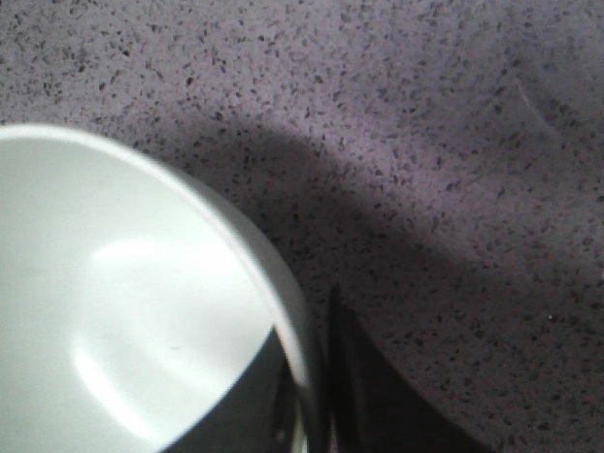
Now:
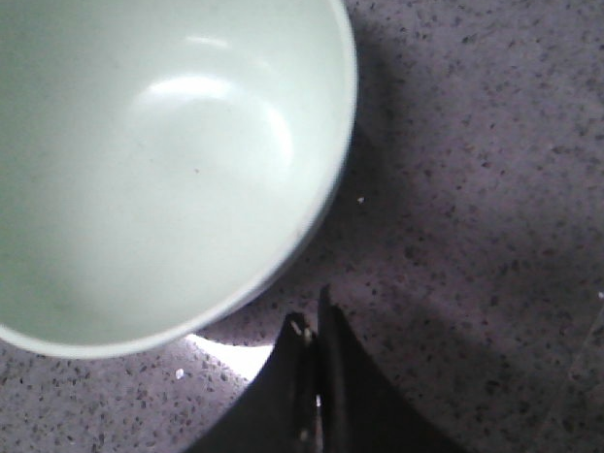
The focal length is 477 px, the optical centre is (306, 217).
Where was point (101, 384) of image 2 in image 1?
out of view
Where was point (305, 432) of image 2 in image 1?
on the gripper
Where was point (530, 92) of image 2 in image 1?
[522, 250]
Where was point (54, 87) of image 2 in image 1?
out of view
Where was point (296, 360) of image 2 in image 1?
on the gripper
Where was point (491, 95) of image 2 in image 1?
[480, 253]
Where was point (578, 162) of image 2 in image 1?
[572, 330]
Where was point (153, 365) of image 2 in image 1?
out of view
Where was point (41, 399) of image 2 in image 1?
out of view
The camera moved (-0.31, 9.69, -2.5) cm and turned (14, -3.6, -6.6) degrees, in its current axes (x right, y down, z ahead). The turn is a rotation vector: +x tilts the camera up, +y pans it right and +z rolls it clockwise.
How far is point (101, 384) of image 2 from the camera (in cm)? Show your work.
Same point in image 1: out of view, so can't triangulate
Depth: about 17.0 cm
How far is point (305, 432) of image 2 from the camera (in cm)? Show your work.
Same point in image 1: it moves with the camera, so can't triangulate
Depth: about 6.9 cm
